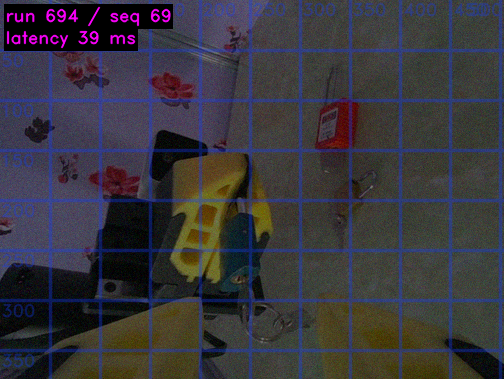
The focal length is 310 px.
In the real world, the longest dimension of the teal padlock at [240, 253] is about four centimetres.
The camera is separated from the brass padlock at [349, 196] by twenty-seven centimetres.
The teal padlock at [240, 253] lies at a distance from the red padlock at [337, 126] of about twenty-one centimetres.
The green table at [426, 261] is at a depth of twenty centimetres.
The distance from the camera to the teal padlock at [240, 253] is twelve centimetres.
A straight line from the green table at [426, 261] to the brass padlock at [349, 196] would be nine centimetres long.
